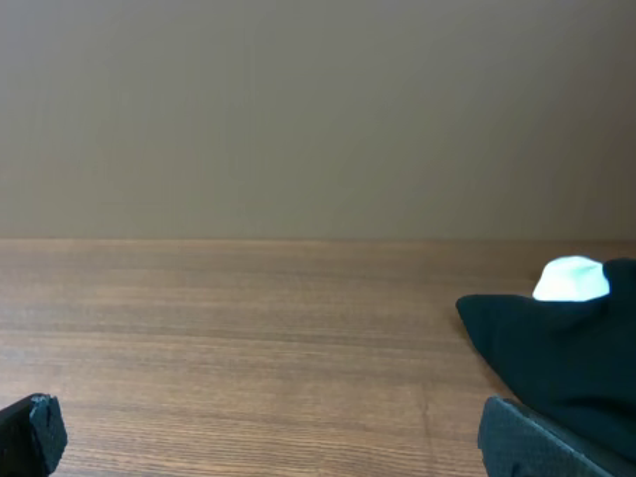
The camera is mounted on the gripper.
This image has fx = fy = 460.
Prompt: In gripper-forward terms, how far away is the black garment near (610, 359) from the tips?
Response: 0.218 m

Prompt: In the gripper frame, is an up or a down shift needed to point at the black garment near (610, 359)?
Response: down

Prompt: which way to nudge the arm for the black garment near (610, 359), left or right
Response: right

